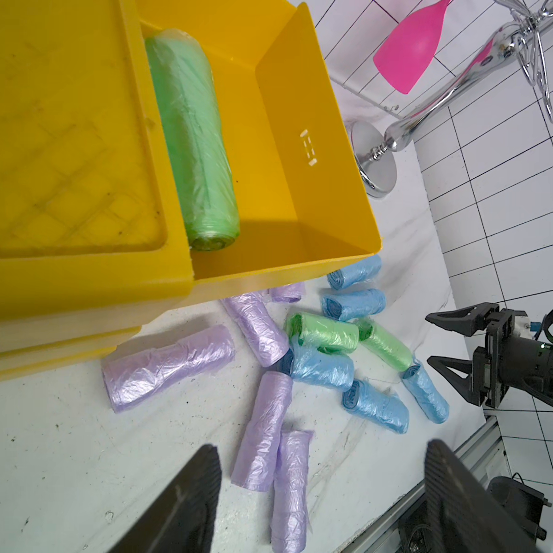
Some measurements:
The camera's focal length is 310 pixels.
In the photo, does the light green roll located at (x=322, y=332) appear to the left of the hand? True or false?
=> False.
Would the hand remain short of the light green roll located at (x=322, y=332) following a 20 inches forward move along its axis? True or false?
=> False.
